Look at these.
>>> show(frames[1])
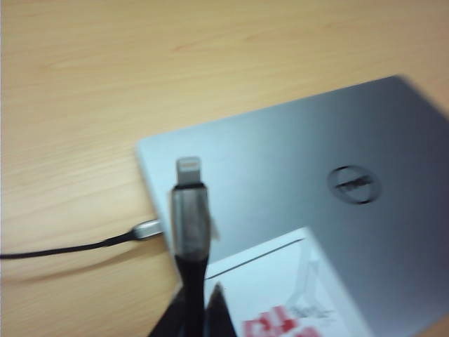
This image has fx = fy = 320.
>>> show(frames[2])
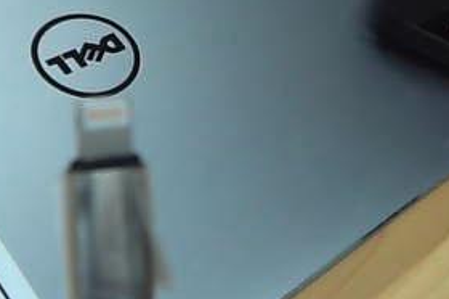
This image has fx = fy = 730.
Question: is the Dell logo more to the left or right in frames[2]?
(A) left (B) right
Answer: (A) left

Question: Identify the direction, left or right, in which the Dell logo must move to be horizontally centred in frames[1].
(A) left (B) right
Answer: (A) left

